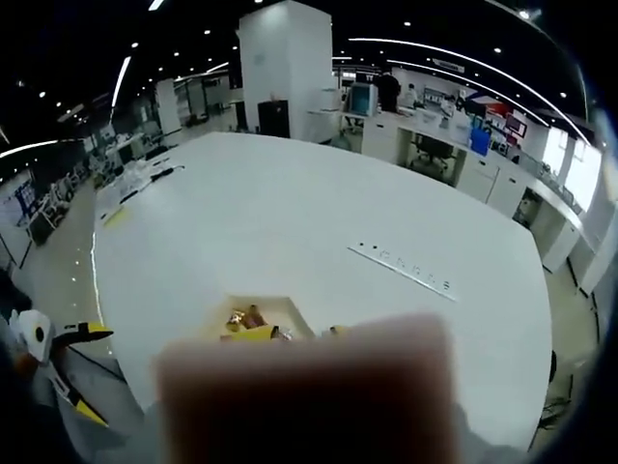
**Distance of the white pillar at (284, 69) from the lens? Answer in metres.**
1.97 m

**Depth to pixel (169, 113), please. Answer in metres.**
4.08 m

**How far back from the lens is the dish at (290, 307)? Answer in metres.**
0.33 m

